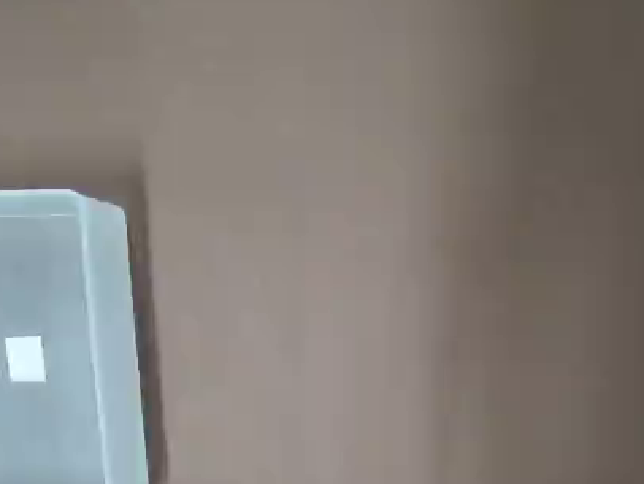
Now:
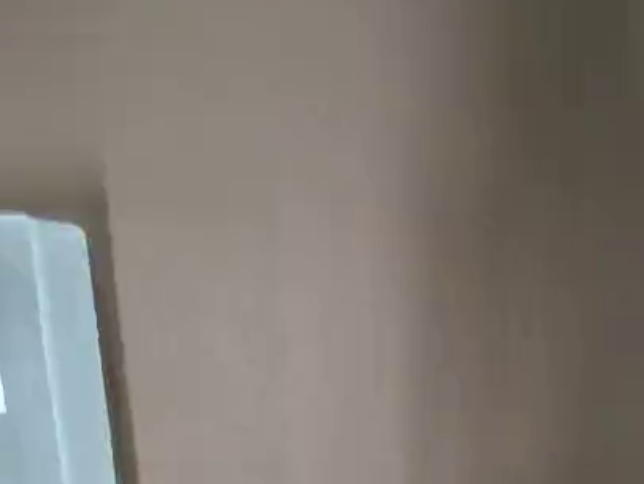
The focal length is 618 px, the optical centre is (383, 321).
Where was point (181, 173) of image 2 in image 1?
[217, 159]
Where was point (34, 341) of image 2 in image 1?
[75, 314]
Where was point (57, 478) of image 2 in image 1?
[92, 444]
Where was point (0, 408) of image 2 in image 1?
[40, 375]
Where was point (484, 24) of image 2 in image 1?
[502, 26]
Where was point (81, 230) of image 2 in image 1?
[122, 212]
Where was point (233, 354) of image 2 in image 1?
[260, 330]
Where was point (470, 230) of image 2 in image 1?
[485, 218]
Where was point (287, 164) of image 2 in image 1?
[316, 152]
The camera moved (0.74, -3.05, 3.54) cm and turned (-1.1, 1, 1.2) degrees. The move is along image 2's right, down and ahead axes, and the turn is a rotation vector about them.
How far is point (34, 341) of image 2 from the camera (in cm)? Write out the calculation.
Match in image 1: (75, 314)
Lens distortion: small
Corrected for the turn = (75, 314) rotated by (1.1, -1, -1.2) degrees = (61, 309)
Parallax in y = 309 - 341 = -32 px
Pixels from centre = 309 - 321 = -12 px
Depth = (focal length · move down - pixels from centre · move ahead) / parallax = (618 · (-3.05) - (-12) · 3.54) / (-32) = (-1884.9 - (-42.48)) / (-32) = -1842.42 / (-32) = 57.6 cm
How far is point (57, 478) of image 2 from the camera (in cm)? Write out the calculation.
Match in image 1: (92, 444)
Lens distortion: small
Corrected for the turn = (92, 444) rotated by (1.1, -1, -1.2) degrees = (82, 439)
Parallax in y = 439 - 478 = -39 px
Pixels from centre = 439 - 321 = 118 px
Depth = (focal length · move down - pixels from centre · move ahead) / parallax = (618 · (-3.05) - 118 · 3.54) / (-39) = (-1884.9 - 417.72) / (-39) = -2302.62 / (-39) = 59.0 cm
